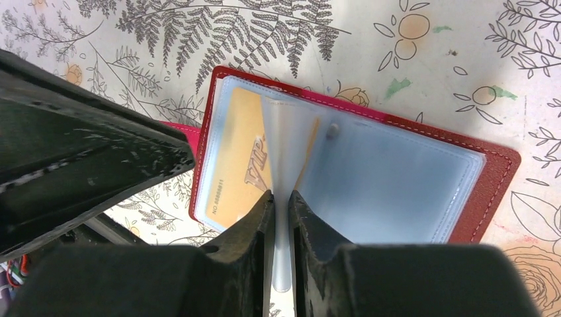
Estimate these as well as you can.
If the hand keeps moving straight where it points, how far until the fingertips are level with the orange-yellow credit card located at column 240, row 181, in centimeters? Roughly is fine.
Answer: approx. 2 cm
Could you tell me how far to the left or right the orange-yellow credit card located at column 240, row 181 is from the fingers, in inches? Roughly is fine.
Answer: left: 1 in
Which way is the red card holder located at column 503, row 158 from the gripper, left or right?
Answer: right
